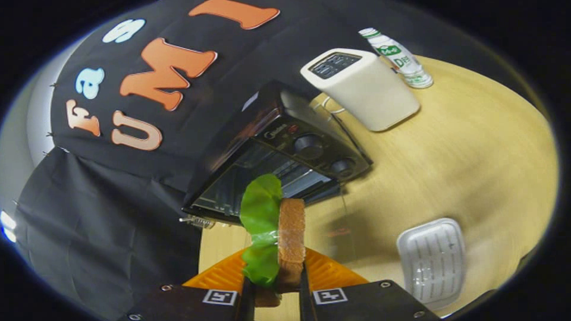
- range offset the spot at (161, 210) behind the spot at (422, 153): 758 mm.
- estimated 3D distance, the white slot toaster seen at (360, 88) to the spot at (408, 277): 297 mm.
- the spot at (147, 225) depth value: 890 mm.
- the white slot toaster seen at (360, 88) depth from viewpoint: 252 mm.
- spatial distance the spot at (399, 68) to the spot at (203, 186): 444 mm.
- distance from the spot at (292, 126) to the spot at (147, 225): 1170 mm.
